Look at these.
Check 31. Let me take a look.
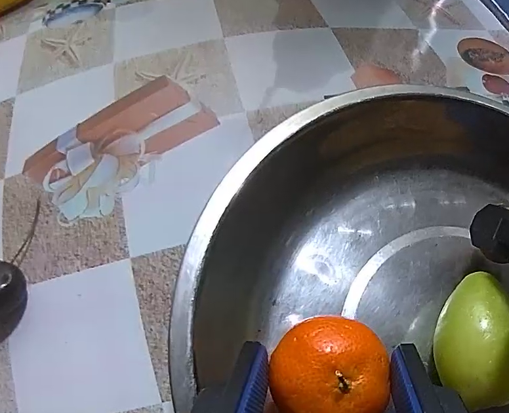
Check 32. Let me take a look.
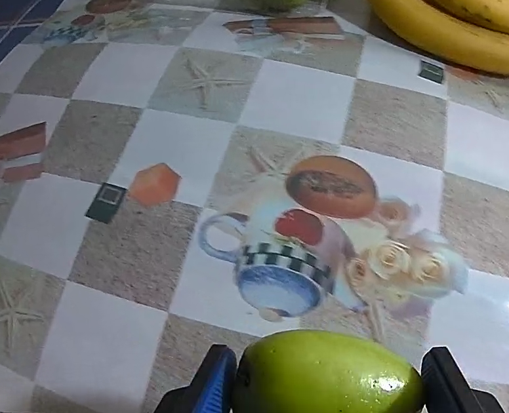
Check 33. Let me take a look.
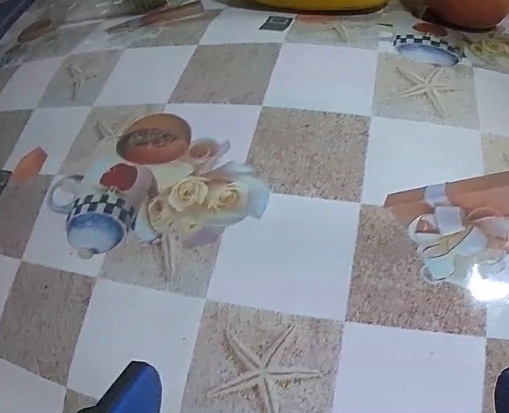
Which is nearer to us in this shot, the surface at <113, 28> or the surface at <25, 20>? surface at <113, 28>
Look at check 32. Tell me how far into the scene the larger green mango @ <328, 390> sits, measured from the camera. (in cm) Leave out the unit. 9.4
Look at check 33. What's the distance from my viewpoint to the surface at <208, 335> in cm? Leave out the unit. 18.1
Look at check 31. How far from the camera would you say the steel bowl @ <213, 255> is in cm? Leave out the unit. 13.6
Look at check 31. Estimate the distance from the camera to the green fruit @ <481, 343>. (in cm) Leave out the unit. 11.8
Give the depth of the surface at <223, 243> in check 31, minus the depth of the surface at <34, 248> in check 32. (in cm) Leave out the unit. -8.5
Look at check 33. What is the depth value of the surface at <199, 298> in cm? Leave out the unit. 19.1
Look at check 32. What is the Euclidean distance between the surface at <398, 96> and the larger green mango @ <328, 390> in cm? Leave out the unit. 22.3
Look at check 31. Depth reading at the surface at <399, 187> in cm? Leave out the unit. 18.3
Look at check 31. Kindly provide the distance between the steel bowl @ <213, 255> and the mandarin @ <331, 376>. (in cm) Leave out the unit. 5.5
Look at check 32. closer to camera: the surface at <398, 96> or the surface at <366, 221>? surface at <366, 221>
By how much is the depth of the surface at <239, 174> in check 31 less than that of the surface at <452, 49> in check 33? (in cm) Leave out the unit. 10.2
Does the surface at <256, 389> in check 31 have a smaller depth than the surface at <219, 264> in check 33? yes
